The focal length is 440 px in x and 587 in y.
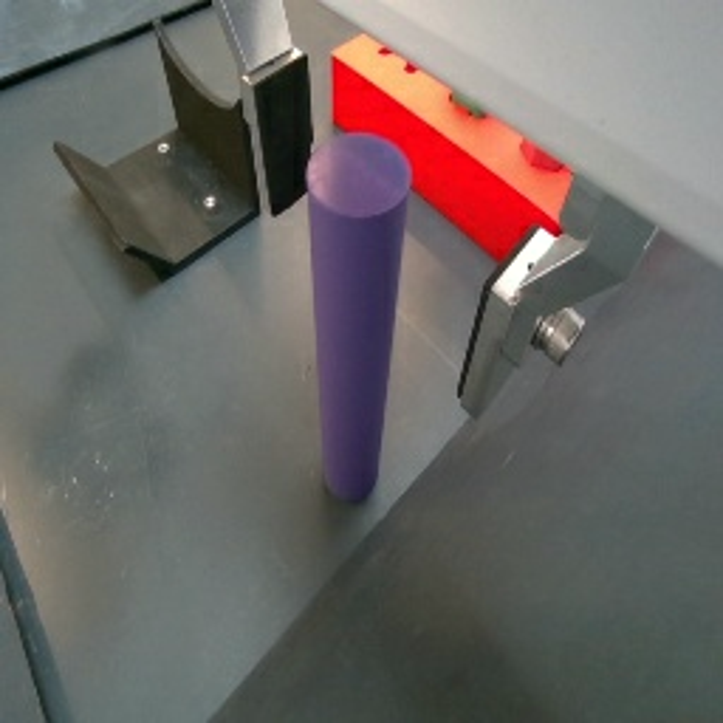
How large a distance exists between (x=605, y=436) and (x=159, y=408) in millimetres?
242

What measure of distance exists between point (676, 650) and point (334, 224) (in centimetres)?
12.2

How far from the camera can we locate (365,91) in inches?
14.55

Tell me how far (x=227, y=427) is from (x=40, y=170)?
0.898ft

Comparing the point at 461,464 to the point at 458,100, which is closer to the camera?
the point at 461,464

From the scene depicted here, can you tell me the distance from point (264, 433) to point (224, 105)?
182 millimetres

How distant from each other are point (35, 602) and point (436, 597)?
7.84 inches

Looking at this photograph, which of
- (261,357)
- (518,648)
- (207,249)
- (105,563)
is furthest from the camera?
(207,249)

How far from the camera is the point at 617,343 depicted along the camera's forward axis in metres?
0.229

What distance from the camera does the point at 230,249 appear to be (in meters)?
0.338

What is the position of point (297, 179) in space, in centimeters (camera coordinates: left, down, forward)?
(2.1, -5.2, 16.7)

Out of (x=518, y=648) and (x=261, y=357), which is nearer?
(x=518, y=648)

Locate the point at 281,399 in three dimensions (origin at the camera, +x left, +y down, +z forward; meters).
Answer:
(0.045, 0.018, 0.277)

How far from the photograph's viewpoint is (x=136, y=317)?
0.305 metres

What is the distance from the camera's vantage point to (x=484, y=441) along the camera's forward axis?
0.760 ft

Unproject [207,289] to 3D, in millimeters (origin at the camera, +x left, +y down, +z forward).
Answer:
(105, -39, 318)

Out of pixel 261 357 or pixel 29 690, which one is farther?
pixel 261 357

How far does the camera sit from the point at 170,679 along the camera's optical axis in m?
0.205

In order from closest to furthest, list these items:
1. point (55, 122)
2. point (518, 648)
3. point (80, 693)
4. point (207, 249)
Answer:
point (518, 648) → point (80, 693) → point (207, 249) → point (55, 122)

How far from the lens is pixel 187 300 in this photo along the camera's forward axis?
0.313m

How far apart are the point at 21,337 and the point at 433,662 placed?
30.5 cm

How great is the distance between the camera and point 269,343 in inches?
11.69

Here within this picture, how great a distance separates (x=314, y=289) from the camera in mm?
155
